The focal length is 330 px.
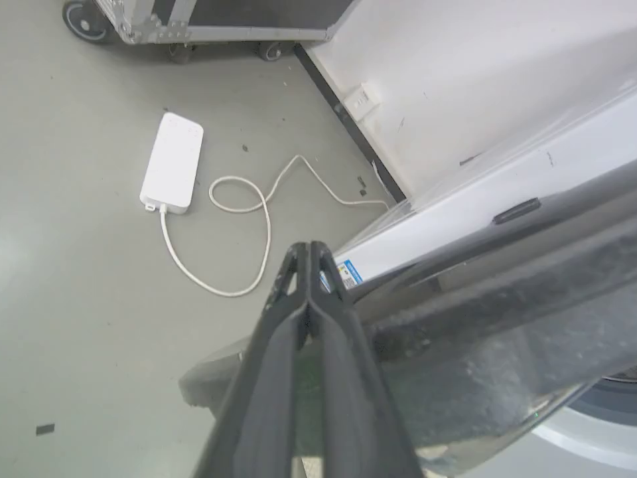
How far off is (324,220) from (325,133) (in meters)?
0.368

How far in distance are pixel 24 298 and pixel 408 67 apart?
43.24 inches

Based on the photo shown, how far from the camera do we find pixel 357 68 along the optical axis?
1.101 m

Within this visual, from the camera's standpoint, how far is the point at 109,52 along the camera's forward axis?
74.8 centimetres

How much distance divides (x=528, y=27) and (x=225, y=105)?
2.669ft

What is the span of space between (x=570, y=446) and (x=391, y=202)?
2.658 ft

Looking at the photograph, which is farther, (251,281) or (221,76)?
(221,76)

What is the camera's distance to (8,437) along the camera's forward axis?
0.402m

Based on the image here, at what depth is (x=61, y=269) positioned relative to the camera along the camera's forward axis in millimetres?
516

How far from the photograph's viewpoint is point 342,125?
1210 mm

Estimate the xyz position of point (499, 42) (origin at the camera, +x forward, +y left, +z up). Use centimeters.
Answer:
(83.1, -47.9, 52.0)

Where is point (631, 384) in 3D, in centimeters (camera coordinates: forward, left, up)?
(52.1, -51.5, -24.0)

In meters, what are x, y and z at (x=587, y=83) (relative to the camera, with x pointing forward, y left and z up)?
(0.753, -0.648, 0.373)

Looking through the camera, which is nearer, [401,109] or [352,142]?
[401,109]

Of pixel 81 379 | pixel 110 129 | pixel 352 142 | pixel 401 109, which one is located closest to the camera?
pixel 81 379

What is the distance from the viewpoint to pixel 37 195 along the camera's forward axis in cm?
53.8

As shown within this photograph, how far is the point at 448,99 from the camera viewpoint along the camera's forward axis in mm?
966

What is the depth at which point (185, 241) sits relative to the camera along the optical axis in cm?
66.3

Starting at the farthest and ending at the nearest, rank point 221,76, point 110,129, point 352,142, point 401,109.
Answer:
point 352,142
point 401,109
point 221,76
point 110,129

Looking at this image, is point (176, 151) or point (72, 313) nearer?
point (72, 313)

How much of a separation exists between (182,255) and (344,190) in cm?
56.3

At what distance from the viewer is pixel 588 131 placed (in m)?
0.382

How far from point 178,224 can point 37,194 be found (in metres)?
0.239
